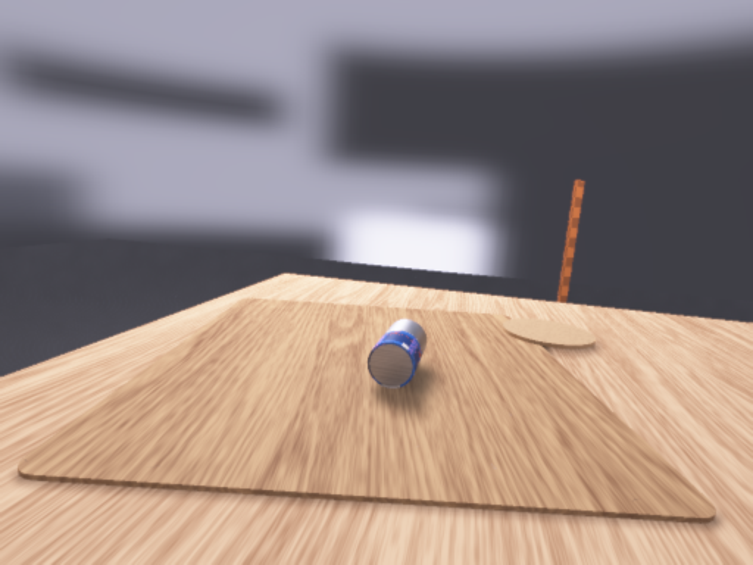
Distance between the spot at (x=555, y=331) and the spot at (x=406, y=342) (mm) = 221
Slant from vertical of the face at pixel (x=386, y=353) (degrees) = 0
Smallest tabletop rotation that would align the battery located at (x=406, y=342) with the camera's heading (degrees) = 14
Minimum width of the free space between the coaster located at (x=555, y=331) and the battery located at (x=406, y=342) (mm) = 127
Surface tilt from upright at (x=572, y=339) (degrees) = 88
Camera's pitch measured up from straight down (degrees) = 79
